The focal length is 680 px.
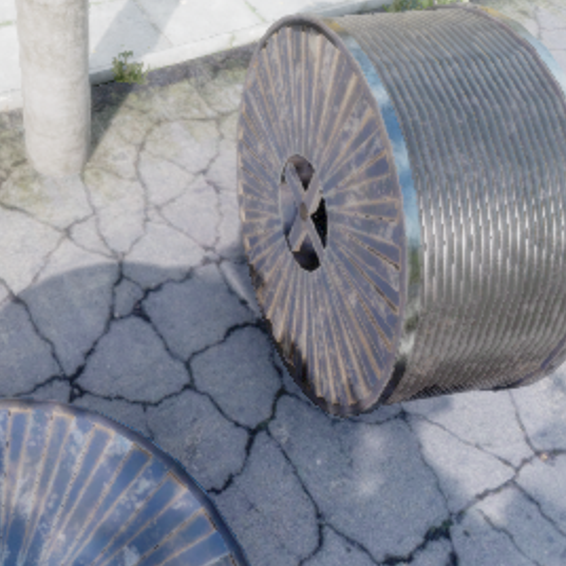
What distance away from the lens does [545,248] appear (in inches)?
121

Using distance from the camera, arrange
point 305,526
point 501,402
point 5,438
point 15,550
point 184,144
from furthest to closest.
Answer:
point 184,144 → point 501,402 → point 305,526 → point 5,438 → point 15,550

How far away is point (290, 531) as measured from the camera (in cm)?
393

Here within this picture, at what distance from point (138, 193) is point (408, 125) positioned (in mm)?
2553

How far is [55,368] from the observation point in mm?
4025

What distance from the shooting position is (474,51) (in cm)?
313

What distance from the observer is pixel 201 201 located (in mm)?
4946

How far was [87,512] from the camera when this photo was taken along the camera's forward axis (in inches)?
112

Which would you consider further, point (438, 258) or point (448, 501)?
point (448, 501)

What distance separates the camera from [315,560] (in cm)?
389

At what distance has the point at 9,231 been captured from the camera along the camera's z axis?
14.5 ft

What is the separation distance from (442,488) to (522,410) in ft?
2.56

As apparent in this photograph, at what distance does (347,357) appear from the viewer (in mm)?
3475

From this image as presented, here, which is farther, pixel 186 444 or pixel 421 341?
pixel 186 444

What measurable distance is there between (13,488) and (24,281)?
1768mm

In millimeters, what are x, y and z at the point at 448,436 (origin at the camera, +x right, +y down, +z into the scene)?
(907, 852, 4459)

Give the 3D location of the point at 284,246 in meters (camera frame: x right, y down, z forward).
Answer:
(-0.02, -0.23, 4.05)

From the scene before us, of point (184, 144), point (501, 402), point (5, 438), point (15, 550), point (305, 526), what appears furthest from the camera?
point (184, 144)

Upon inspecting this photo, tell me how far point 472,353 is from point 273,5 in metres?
4.45

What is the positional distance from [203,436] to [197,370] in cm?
40

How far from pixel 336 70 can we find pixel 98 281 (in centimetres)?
219

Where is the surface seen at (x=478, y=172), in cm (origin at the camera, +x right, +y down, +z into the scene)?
(75, -47, 289)

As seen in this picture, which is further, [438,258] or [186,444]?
[186,444]
